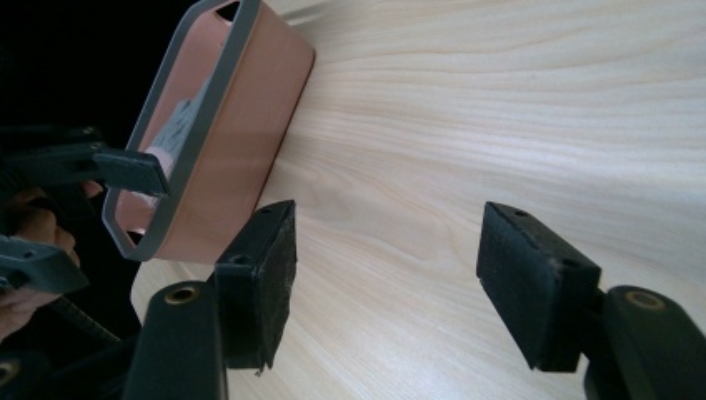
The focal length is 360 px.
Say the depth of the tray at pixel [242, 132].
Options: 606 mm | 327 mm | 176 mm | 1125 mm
327 mm
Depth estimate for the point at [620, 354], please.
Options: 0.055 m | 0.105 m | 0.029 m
0.055 m
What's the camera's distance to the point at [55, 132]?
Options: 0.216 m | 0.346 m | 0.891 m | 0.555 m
0.216 m
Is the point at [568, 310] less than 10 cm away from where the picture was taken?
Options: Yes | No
Yes
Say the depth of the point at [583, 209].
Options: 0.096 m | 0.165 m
0.165 m
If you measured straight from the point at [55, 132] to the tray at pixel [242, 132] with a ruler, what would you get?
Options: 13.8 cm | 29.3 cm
13.8 cm
